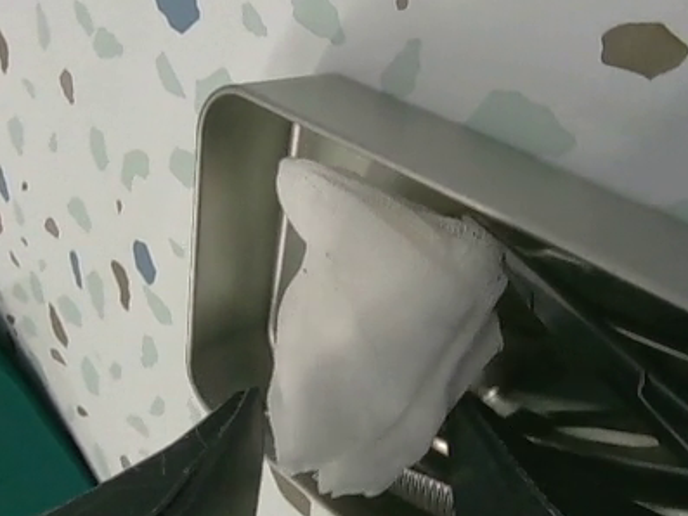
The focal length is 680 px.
When you look at this picture and think about how far things are from the camera, which would you say is nearer, point 162,167 or point 214,103? Tell me briefly.
Answer: Point 214,103 is the nearer one.
Depth to point 290,132, please. Tell me briefly.
Answer: 16.8 cm.
Along the viewing direction, how far away is point 655,425? Tell me briefly.
Answer: About 11.7 cm.
How far does the camera sit from point 534,269? Tell me briefly.
Answer: The depth is 12.4 cm.
How far away from the viewer does point 120,324 sit? Tell me briefly.
Answer: The depth is 26.6 cm.
What depth would a depth sensor at the camera report for point 330,132? Tell me briefly.
Answer: It's roughly 12.4 cm from the lens.
